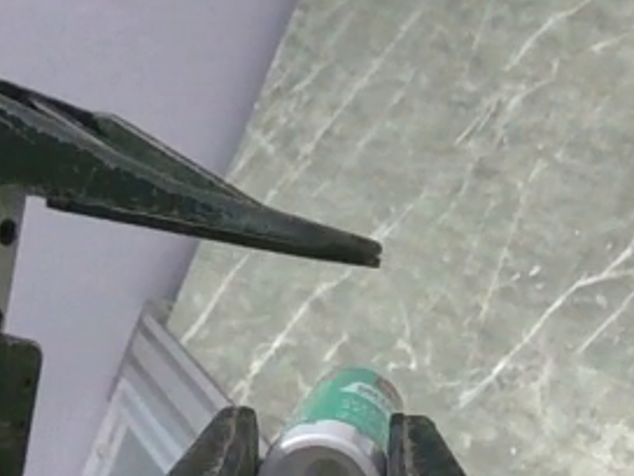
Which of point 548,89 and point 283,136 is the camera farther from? point 283,136
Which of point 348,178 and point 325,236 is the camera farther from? point 348,178
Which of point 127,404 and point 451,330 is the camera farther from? point 127,404
